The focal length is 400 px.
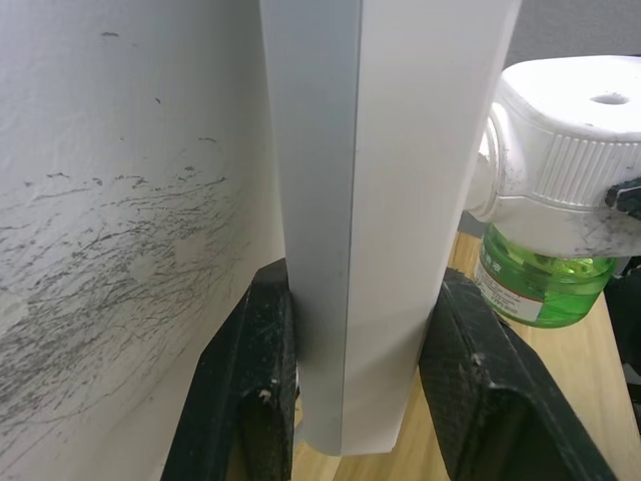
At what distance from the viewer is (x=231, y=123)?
0.090 meters

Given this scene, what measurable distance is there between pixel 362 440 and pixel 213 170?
0.254ft

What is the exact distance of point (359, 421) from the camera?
9.6cm

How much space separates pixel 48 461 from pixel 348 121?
0.310ft

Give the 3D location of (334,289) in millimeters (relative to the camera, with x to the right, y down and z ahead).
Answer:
(3, 9, 70)

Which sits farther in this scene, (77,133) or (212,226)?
(212,226)

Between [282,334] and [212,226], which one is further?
[212,226]

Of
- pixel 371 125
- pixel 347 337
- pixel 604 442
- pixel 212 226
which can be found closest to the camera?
pixel 371 125

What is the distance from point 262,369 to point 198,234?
4.6cm

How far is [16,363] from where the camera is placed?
0.069 meters

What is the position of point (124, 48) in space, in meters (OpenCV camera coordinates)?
(-0.030, -0.030, 0.062)

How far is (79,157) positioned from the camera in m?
0.063

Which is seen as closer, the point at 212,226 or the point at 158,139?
the point at 158,139

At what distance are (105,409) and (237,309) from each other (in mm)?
50

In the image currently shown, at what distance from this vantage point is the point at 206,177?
0.090m

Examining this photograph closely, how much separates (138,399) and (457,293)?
0.085 metres

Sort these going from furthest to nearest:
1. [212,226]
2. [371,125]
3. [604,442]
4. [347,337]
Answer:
[604,442] > [212,226] > [347,337] > [371,125]

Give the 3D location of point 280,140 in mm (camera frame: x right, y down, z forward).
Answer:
(-5, -14, 59)

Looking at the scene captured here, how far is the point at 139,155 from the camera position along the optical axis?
0.073 m

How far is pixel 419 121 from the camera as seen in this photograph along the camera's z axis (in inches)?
2.20

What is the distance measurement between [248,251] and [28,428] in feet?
0.216

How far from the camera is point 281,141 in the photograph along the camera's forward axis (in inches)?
2.32

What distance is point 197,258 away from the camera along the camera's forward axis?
0.329ft
